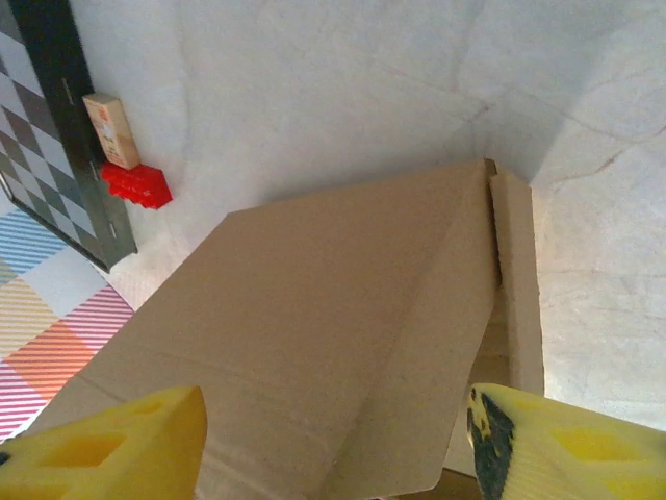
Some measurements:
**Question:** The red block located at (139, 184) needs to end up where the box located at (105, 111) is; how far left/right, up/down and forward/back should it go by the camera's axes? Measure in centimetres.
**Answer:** 1.5 cm left, 5.4 cm up, 2.9 cm back.

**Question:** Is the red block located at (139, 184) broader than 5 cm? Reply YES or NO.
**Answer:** NO.

